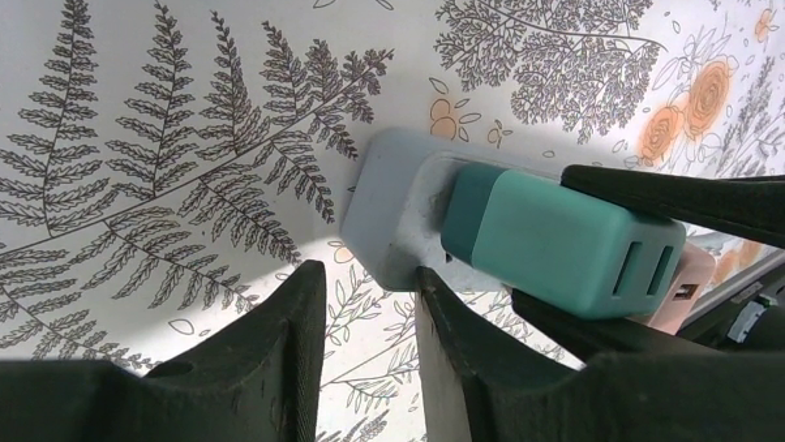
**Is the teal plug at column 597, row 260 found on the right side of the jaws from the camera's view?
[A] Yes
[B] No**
[A] Yes

